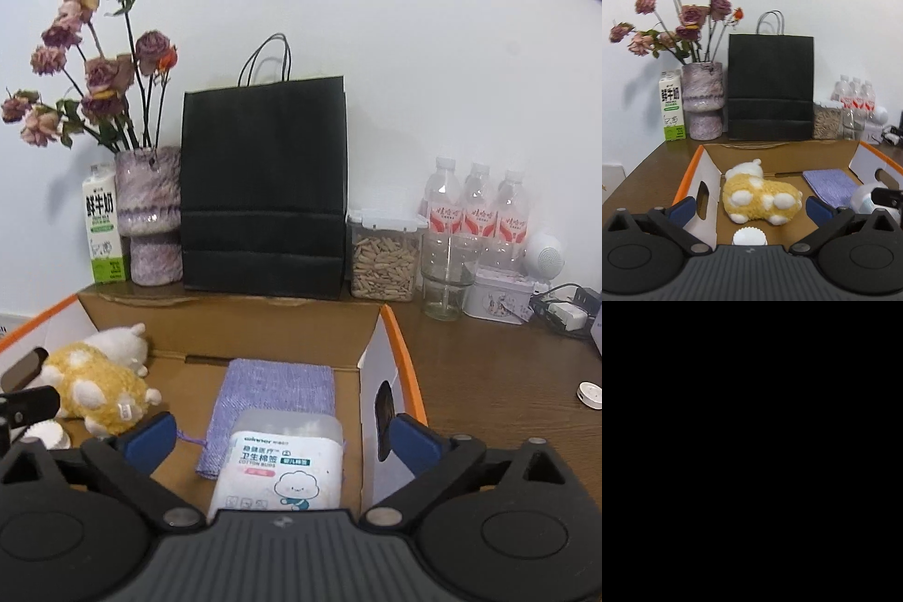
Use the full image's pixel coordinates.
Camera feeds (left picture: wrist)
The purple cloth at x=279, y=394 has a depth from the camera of 27.6 cm.
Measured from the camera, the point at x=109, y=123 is 47.3 cm away.
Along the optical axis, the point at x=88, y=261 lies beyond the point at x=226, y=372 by 40.4 cm.
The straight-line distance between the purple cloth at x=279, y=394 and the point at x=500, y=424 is 19.6 cm.
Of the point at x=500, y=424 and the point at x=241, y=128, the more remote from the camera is the point at x=241, y=128.
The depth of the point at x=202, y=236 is 51.7 cm.
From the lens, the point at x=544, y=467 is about 6.7 cm away.
